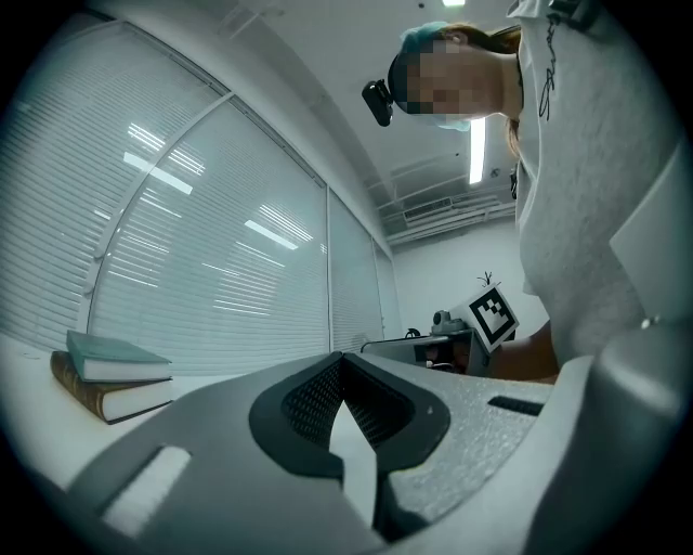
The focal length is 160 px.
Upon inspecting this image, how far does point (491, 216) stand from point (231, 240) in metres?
3.953

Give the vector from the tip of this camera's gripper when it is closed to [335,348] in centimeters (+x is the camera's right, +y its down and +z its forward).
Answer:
(-8.0, 46.0, 90.2)

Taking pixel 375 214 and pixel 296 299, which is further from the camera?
pixel 375 214

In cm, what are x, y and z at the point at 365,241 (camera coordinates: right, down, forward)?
(25.6, -39.1, 212.5)

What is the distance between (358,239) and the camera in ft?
6.270

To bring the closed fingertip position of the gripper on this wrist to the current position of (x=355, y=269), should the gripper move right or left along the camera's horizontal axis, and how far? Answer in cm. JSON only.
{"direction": "right", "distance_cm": 8.7}

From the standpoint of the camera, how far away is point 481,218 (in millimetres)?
2566

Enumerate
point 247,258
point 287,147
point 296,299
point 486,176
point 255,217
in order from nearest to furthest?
point 247,258, point 255,217, point 296,299, point 287,147, point 486,176

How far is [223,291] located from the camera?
532mm

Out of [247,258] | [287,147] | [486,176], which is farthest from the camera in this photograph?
[486,176]

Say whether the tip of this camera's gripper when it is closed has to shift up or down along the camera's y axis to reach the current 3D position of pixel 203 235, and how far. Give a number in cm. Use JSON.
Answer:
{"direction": "up", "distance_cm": 18.5}

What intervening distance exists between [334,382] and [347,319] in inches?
46.64

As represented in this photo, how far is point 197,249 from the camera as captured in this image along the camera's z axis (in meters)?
0.469

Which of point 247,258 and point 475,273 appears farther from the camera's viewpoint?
point 475,273

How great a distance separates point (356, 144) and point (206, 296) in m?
2.666

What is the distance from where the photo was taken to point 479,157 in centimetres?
152.2

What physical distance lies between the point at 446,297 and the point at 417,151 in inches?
100.21

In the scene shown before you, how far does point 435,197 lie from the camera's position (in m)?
2.942

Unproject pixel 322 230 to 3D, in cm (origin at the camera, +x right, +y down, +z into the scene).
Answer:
(-18.7, -31.6, 124.8)

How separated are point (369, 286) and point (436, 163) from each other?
237.9 centimetres

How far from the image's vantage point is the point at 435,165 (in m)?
2.275

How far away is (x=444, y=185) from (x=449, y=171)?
0.325 meters

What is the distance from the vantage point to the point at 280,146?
39.64 inches

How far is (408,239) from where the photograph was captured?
10.569 ft

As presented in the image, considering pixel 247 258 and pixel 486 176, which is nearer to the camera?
pixel 247 258

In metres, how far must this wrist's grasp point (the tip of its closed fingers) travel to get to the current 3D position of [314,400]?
0.048

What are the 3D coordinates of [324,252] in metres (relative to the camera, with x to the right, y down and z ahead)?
(-0.163, -0.140, 1.207)
